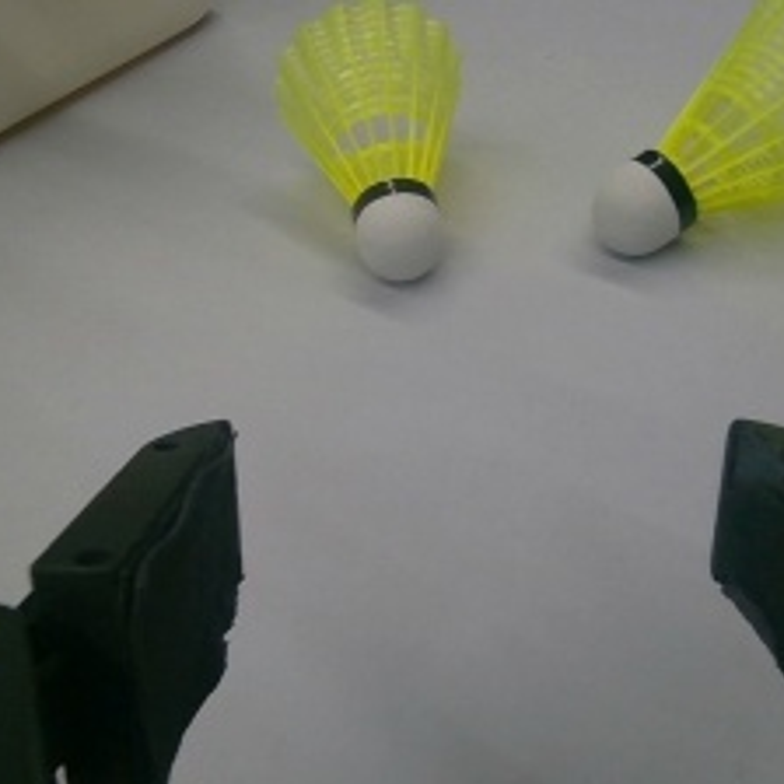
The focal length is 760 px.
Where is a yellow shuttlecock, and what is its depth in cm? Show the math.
Position in the image: (369, 64)
Endpoints: (293, 130), (443, 146)
Size in the image = sqrt((443 - 293)^2 + (146 - 130)^2) = 151 px
Real size: about 4.8 cm
Depth = focal length * real size / size in the image = 760 * 4.8 / 151 = 24.2 cm
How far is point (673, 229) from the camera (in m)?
0.218
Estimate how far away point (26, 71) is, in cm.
32.0
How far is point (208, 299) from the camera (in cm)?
24.2
